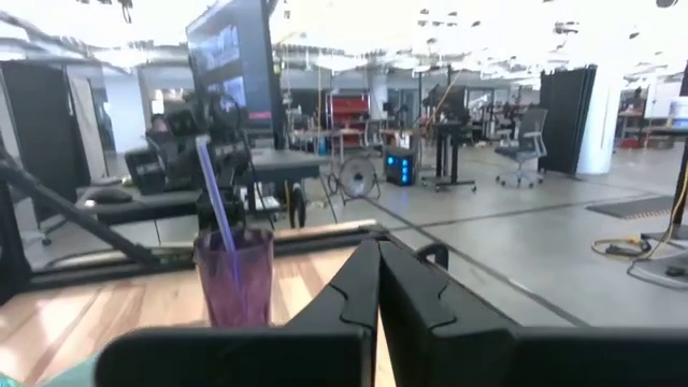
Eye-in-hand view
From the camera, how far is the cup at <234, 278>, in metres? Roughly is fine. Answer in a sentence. The z-distance from the camera to the cup at <234, 278> is 0.39 metres.
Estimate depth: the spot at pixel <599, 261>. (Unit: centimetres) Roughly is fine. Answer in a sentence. In this image, the depth of the spot at pixel <599, 261> is roughly 256 centimetres.
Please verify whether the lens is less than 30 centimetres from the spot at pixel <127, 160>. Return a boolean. False
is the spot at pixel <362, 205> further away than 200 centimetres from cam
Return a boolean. True
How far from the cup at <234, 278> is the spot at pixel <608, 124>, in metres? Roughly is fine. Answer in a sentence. The distance from the spot at pixel <608, 124> to the cup at <234, 278> is 6.19 metres.
